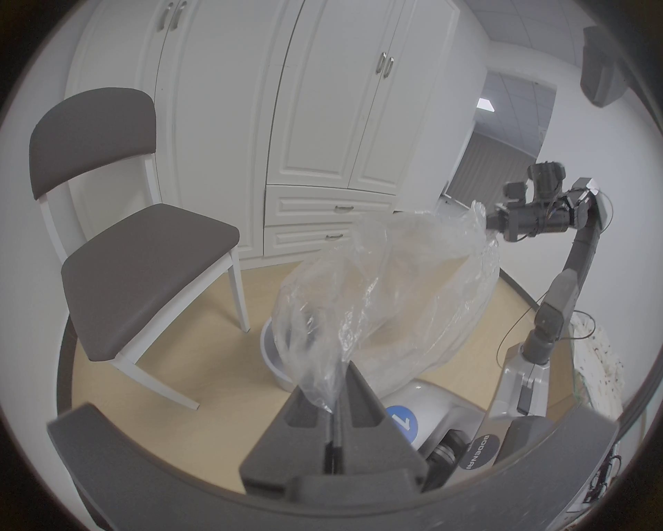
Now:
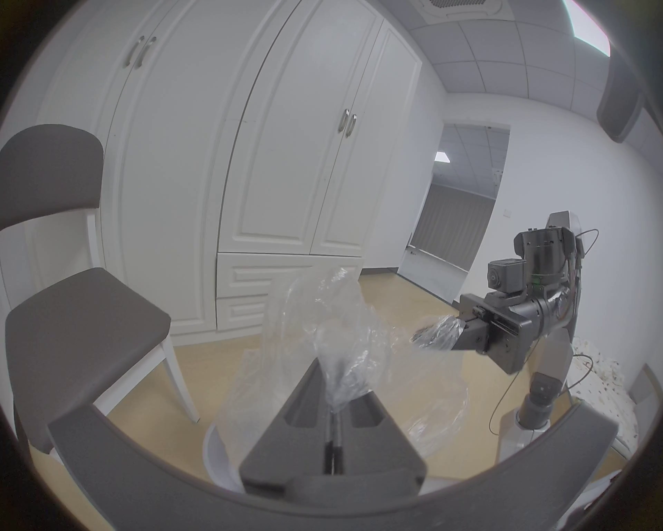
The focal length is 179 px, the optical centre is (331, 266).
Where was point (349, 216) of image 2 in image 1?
[386, 154]
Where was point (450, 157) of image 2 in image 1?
[494, 106]
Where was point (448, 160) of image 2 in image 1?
[492, 108]
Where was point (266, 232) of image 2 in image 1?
[309, 166]
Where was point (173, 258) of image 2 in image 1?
[227, 191]
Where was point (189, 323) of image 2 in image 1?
[240, 249]
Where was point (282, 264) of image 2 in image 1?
[323, 197]
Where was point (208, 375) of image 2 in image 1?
[255, 295]
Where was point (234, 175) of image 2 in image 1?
[280, 114]
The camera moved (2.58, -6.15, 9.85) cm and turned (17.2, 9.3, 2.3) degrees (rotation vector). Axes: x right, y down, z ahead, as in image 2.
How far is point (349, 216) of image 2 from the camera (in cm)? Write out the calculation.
Same point in image 1: (386, 154)
Lens distortion: too large to triangulate
Estimated depth ≈ 87.1 cm
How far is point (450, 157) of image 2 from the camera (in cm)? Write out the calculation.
Same point in image 1: (494, 106)
Lens distortion: too large to triangulate
Estimated depth ≈ 363.7 cm
